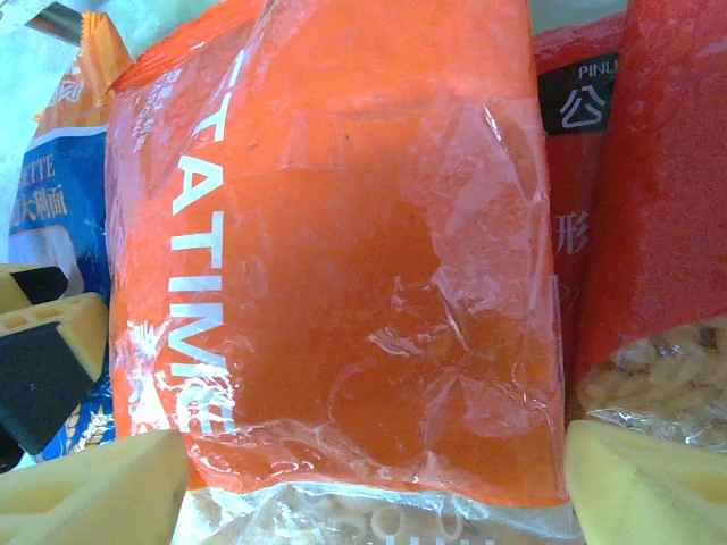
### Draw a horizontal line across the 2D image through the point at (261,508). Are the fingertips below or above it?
In the 2D image, the fingertips are above the point at (261,508).

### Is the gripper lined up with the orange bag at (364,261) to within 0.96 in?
No

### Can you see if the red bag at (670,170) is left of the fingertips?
No

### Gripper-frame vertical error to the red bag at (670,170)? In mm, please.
It's 54 mm up.

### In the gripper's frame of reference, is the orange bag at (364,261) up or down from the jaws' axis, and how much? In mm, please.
Shift 36 mm up.

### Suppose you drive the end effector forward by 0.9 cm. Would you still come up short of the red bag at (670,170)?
Yes

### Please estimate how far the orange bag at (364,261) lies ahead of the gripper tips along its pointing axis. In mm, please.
Close to 15 mm.

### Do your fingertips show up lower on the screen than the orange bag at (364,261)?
Yes.

